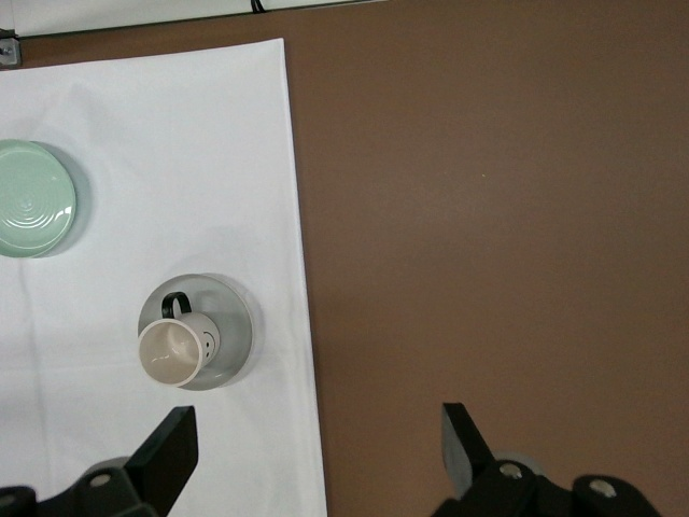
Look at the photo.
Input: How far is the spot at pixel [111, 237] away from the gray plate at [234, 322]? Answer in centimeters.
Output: Approx. 24.4 cm
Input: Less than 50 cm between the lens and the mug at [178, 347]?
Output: No
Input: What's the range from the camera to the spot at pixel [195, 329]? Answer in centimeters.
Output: Approx. 59.9 cm
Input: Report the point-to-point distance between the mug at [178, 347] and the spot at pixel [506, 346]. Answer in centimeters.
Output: Approx. 51.4 cm
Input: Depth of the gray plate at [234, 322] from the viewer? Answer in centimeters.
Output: Approx. 65.5 cm
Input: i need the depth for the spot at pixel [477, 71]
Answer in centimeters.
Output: Approx. 62.0 cm
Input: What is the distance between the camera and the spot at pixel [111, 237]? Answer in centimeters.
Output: Approx. 66.9 cm
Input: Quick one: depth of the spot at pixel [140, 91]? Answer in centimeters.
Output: Approx. 65.5 cm
